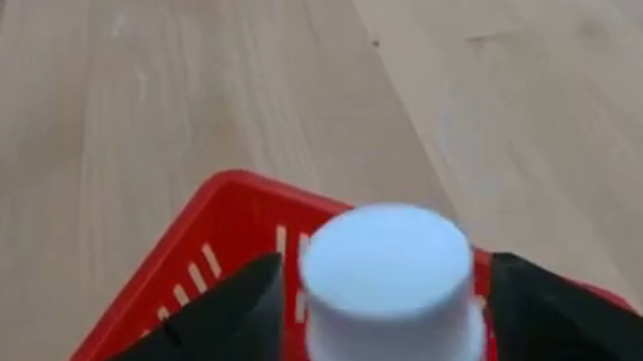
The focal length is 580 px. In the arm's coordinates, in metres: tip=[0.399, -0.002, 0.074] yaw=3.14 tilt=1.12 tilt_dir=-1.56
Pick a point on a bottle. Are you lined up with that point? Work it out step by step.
Bottle: at (393, 331)
Where the gripper would land if it went straight down: (383, 276)
Offset right in the picture ≈ 0.000 m
Offset up in the picture ≈ -0.018 m
Picture right, in the arm's axes = (cos(yaw), sin(yaw)) = (cos(3.14), sin(3.14)) = (-1.000, 0.002)
Picture up, in the arm's axes = (-sin(yaw), cos(yaw)) = (-0.002, -1.000)
Move = offset right · picture right + offset up · picture up = 0.000 · (-1.000, 0.002) + (-0.018) · (-0.002, -1.000) = (0.000, 0.018) m
New position = tip + move = (0.399, -0.002) + (0.000, 0.018) = (0.399, 0.016) m
Distance to move = √(0.000² + 0.018²) = 0.018 m
Lined up (within 0.02 m)? 0.018 < 0.02, so yes
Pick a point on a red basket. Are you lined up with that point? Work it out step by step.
Red basket: at (247, 217)
Where the gripper would land if it went straight down: (383, 276)
Offset right in the picture ≈ -0.035 m
Offset up in the picture ≈ 0.043 m
Picture right, in the arm's axes = (cos(yaw), sin(yaw)) = (cos(3.14), sin(3.14)) = (-1.000, 0.002)
Picture up, in the arm's axes = (-sin(yaw), cos(yaw)) = (-0.002, -1.000)
Move = offset right · picture right + offset up · picture up = -0.035 · (-1.000, 0.002) + 0.043 · (-0.002, -1.000) = (0.035, -0.043) m
New position = tip + move = (0.399, -0.002) + (0.035, -0.043) = (0.434, -0.045) m
Distance to move = √(0.035² + (-0.043)²) = 0.055 m
Lined up (within 0.02 m)? 0.055 ≥ 0.02, so no
